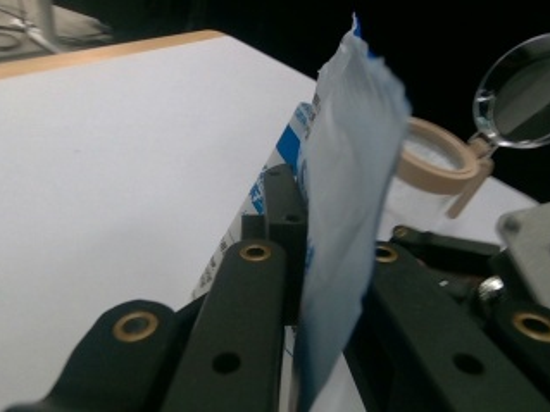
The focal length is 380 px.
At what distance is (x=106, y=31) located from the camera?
198.6 centimetres

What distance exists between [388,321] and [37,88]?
411 mm

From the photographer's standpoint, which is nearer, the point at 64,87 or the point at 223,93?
the point at 64,87

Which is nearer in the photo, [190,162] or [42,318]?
[42,318]

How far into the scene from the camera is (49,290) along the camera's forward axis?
0.217 m

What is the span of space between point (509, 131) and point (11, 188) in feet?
1.195

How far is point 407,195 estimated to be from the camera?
27.0 centimetres

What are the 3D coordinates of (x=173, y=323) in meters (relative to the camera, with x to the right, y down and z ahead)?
(-0.017, 0.019, 0.062)

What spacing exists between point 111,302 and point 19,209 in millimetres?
99

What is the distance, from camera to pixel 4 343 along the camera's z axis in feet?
0.623

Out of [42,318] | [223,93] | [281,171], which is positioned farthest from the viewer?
[223,93]

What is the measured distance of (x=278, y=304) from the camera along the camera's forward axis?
64 mm

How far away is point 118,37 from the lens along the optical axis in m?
1.867

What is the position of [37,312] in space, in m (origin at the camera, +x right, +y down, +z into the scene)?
(-0.132, 0.060, 0.206)

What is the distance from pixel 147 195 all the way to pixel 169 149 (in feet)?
0.222

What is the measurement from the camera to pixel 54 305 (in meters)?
0.211

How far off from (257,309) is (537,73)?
31.0 centimetres

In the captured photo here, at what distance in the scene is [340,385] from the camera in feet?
0.733

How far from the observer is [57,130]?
0.322 meters

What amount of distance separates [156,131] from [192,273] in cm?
16.8

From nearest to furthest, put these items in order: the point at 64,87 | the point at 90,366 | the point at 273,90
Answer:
the point at 90,366, the point at 64,87, the point at 273,90

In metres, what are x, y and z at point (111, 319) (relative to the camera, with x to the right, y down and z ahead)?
(-0.027, 0.019, 0.061)

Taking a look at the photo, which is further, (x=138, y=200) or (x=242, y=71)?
(x=242, y=71)
